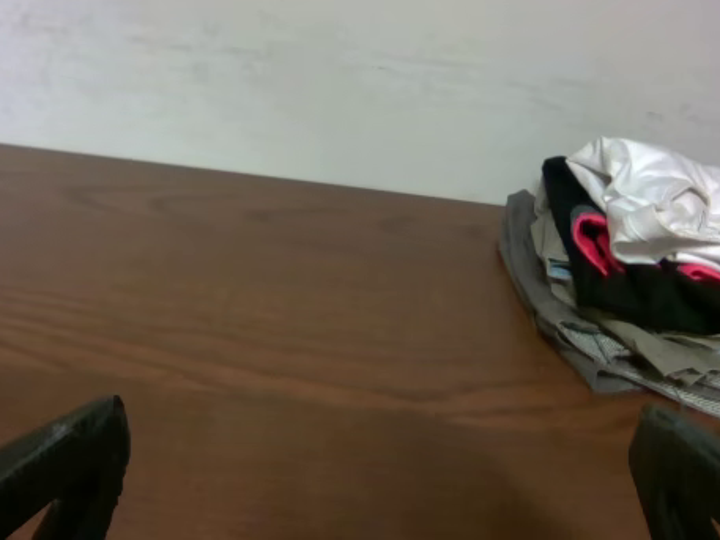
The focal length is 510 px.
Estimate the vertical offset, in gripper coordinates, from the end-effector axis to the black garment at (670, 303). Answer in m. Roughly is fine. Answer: down: 0.10
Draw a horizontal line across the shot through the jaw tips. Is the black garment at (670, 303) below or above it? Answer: above
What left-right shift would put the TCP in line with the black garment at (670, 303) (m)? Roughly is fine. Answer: right: 0.19
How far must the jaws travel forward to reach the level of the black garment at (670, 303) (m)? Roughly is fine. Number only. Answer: 0.22
